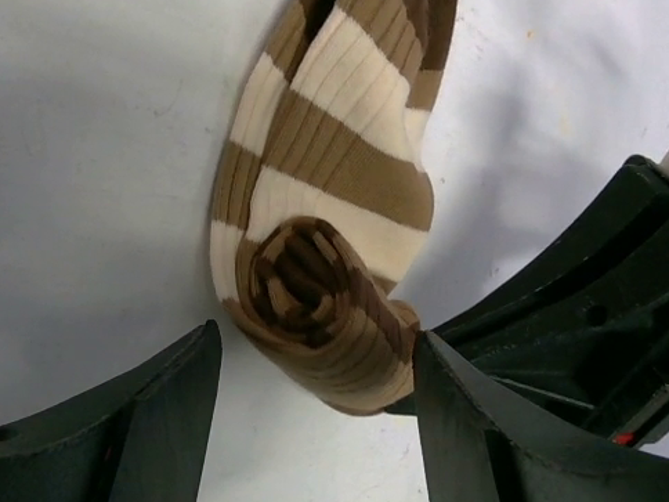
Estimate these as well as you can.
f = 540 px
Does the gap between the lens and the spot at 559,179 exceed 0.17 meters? Yes
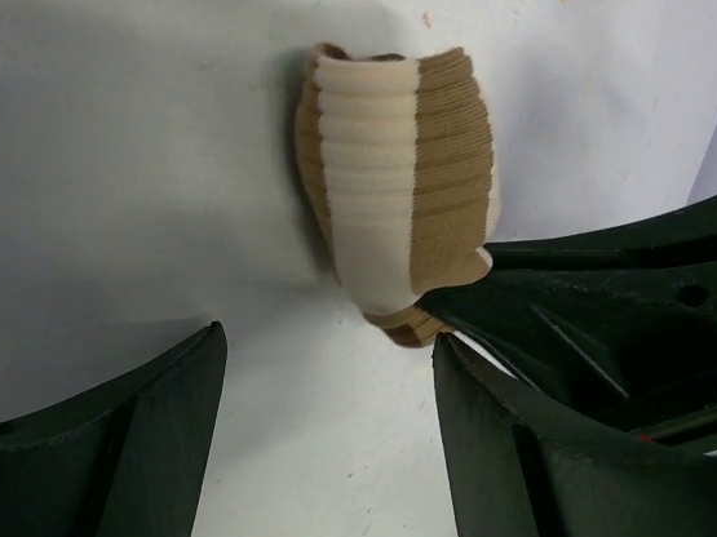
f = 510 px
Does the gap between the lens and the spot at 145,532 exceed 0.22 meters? No
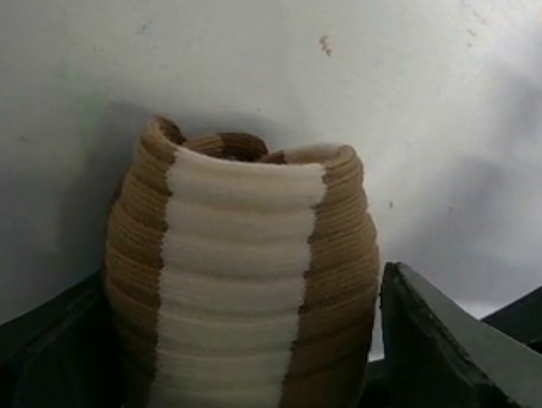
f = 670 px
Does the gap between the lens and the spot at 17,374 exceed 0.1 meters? No
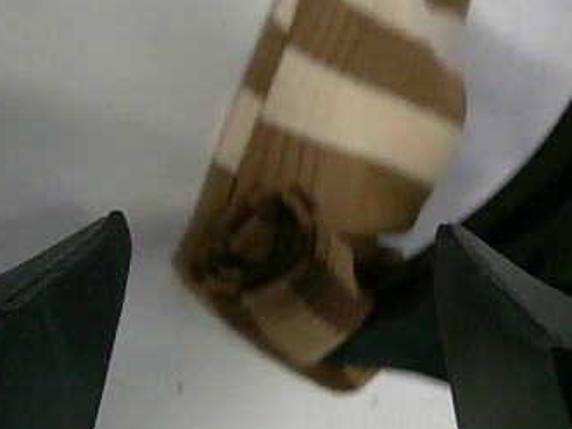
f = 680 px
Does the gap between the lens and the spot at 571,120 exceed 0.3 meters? No
